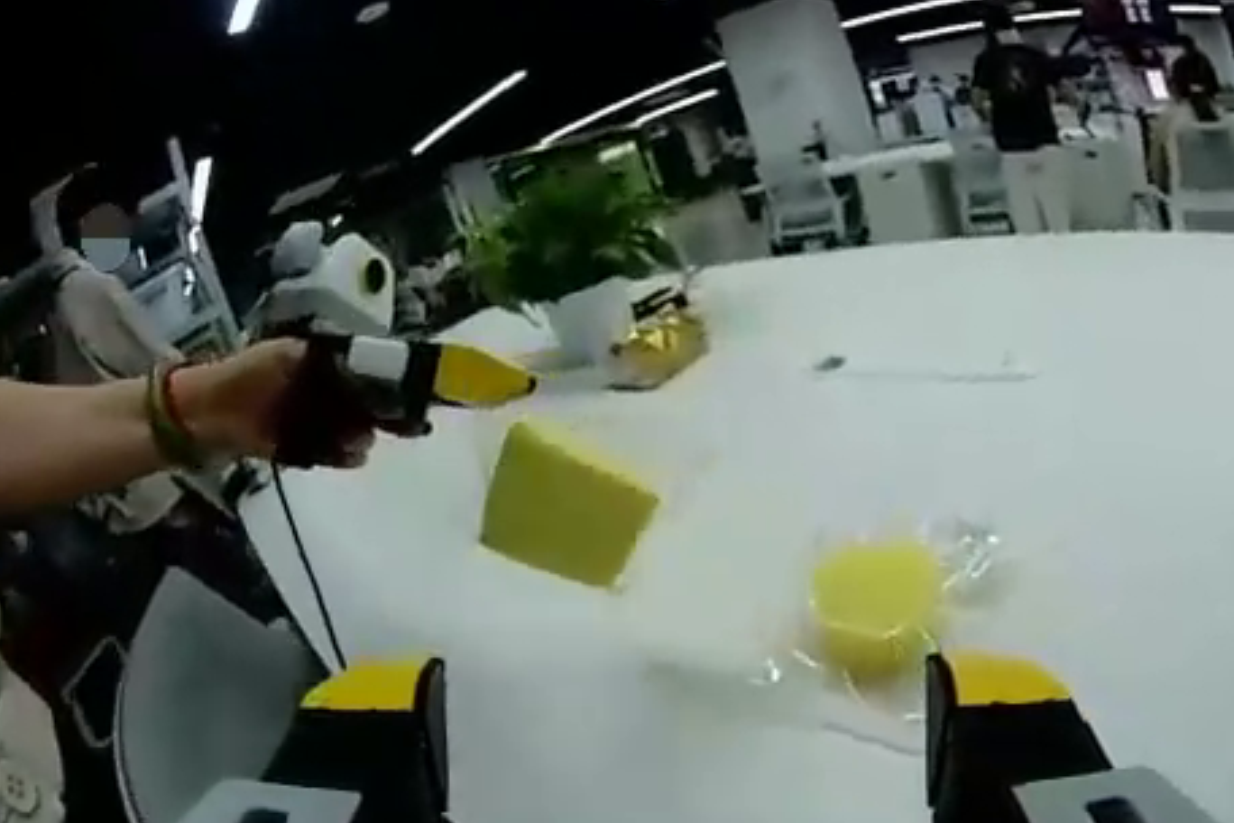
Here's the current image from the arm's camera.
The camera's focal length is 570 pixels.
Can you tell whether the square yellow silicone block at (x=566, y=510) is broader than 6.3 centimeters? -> Yes.
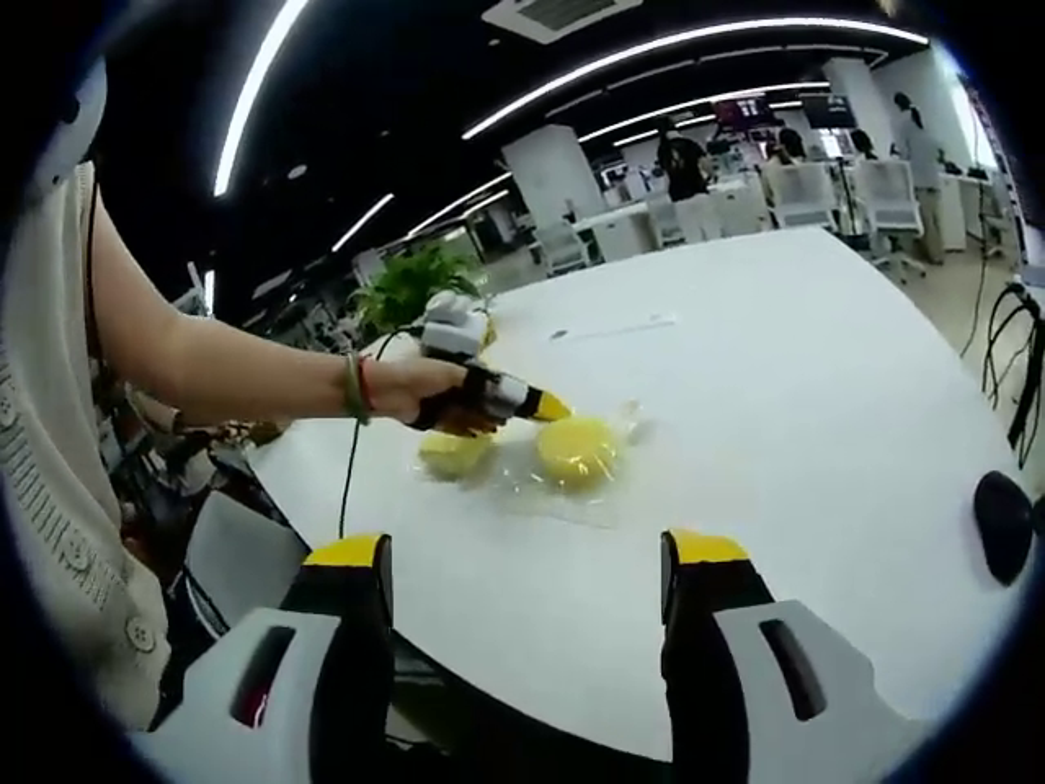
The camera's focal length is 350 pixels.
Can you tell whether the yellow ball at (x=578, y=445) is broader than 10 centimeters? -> No.
